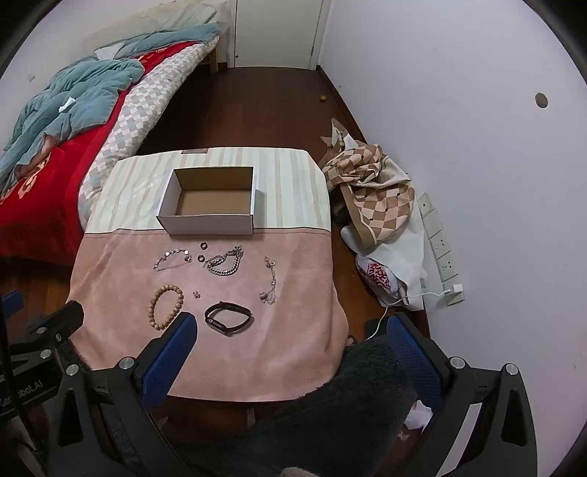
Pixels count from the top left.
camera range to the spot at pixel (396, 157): 93.0 cm
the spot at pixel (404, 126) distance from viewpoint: 81.8 cm
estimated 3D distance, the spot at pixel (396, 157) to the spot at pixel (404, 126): 16.3 cm
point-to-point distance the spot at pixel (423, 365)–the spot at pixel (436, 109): 91.7 cm
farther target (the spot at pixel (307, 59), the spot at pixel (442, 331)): the spot at pixel (307, 59)
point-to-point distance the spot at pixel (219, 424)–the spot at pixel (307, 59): 284.5 cm
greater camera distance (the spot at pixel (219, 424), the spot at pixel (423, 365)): the spot at pixel (219, 424)
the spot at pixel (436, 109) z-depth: 59.7 cm
